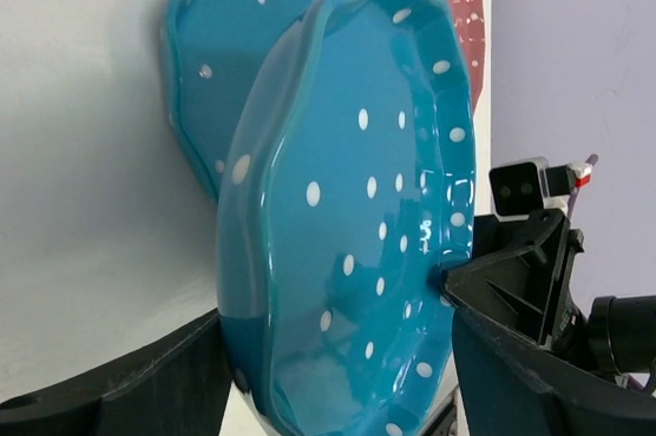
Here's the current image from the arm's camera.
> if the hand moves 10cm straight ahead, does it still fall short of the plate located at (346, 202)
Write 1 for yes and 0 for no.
0
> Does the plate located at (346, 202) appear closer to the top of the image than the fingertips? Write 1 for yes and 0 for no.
1
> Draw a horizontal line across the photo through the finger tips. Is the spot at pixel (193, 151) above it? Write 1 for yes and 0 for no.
1
